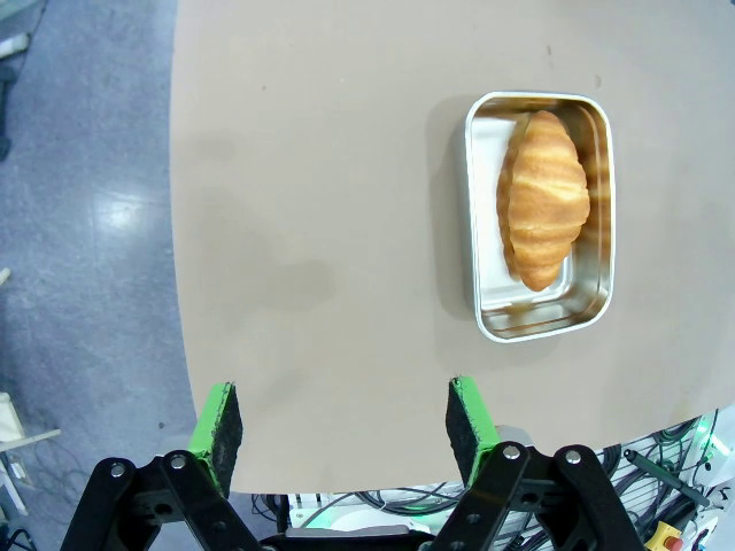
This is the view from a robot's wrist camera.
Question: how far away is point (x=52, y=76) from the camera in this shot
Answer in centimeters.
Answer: around 92.8 centimeters

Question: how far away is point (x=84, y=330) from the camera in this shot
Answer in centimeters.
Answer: around 114.1 centimeters

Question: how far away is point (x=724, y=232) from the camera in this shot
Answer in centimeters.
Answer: around 37.7 centimeters

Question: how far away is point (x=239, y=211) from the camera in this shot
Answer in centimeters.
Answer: around 31.2 centimeters

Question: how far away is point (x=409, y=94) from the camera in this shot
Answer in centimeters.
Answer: around 30.5 centimeters

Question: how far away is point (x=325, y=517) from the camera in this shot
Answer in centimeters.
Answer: around 55.7 centimeters

